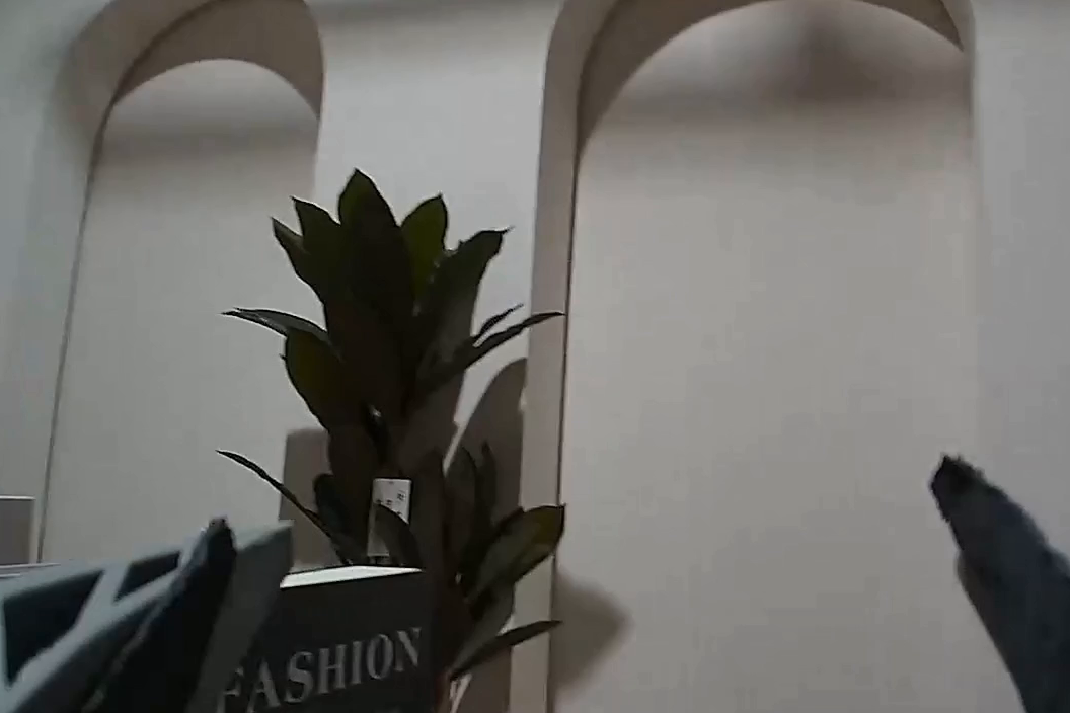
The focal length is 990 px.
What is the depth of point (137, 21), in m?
2.353
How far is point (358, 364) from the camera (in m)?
1.585
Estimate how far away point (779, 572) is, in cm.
176.0
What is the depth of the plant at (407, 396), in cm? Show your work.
True span ≈ 67.5 cm
Endpoints: (284, 251), (546, 559)
Apparent span = √((546 − 284)² + (559 − 251)²) = 404 px
Depth = focal length × true span / apparent span = 990 × 67.5 / 404 = 165.4 cm
